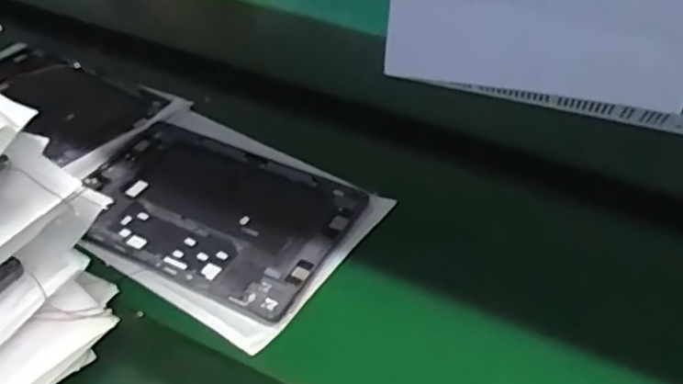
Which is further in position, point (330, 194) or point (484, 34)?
point (330, 194)

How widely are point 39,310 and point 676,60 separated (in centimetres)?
48.0

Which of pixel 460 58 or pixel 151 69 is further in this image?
pixel 151 69

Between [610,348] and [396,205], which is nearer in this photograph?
[610,348]

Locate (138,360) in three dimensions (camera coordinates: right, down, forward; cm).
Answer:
(-14.6, 12.1, 46.6)

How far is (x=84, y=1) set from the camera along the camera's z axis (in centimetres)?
118.7

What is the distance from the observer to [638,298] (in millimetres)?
525

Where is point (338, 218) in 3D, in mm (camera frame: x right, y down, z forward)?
(-3, 24, 587)

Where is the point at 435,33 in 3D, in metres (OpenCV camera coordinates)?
(0.080, -0.135, 0.554)

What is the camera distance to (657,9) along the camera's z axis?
458 mm

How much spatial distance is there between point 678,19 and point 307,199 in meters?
0.34

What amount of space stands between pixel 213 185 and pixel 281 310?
17.6 cm

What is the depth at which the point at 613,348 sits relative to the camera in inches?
19.61

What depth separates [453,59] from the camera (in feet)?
1.83

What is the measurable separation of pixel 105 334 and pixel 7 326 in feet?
0.21

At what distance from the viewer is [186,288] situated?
0.53 m

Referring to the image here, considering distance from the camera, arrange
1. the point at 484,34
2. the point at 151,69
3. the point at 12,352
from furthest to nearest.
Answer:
the point at 151,69
the point at 484,34
the point at 12,352

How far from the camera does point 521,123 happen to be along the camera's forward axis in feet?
2.21

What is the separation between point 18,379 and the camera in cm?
41.6

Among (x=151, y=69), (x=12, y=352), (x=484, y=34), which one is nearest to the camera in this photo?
(x=12, y=352)

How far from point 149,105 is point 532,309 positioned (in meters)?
0.46

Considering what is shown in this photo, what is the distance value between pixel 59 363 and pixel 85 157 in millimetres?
265

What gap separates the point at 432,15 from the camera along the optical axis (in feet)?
1.79
